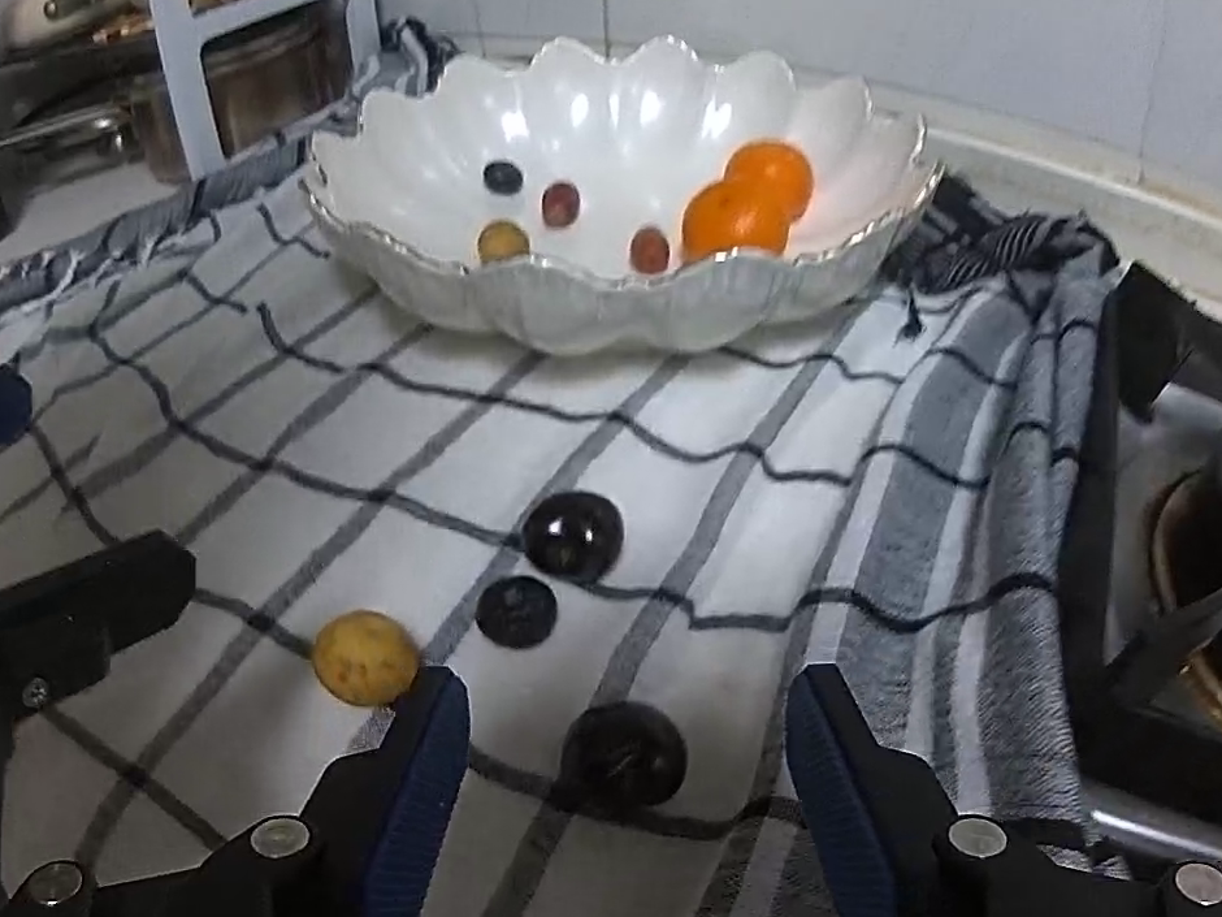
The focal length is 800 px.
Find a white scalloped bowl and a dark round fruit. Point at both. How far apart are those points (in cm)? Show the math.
White scalloped bowl: pixel (648, 126), depth ~ 43.0 cm
Dark round fruit: pixel (575, 532), depth ~ 22.0 cm
Difference across the image ~ 21.4 cm
Depth difference = 43.0 - 22.0 = 21.0 cm
Distance = sqrt(difference across the image**2 + depth difference**2) = sqrt(21.4**2 + 21.0**2) = 30.0 cm
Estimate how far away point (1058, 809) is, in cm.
13.5
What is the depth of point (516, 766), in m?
0.188
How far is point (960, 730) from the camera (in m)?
0.168
